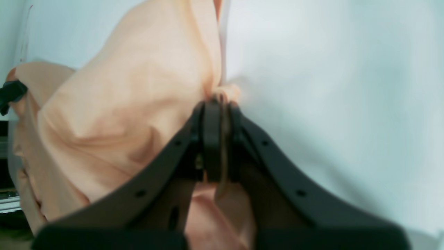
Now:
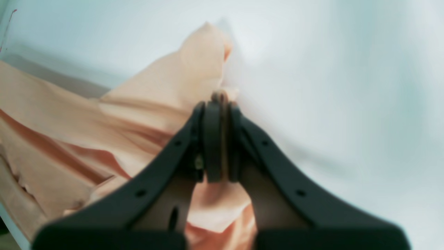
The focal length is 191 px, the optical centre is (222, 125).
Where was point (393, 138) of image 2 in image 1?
out of view
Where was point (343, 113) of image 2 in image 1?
out of view
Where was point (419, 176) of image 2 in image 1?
out of view
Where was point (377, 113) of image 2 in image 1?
out of view
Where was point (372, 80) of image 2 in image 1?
out of view
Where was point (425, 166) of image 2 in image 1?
out of view
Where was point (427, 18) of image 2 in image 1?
out of view
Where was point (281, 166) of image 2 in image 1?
on the gripper
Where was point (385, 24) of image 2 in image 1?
out of view
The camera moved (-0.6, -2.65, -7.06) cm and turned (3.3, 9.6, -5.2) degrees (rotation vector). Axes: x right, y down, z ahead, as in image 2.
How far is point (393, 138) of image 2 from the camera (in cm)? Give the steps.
In image 1: out of view, so can't triangulate
Estimated depth ≈ 13.7 cm
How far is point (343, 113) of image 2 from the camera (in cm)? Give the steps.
In image 1: out of view, so can't triangulate
Estimated depth ≈ 15.1 cm
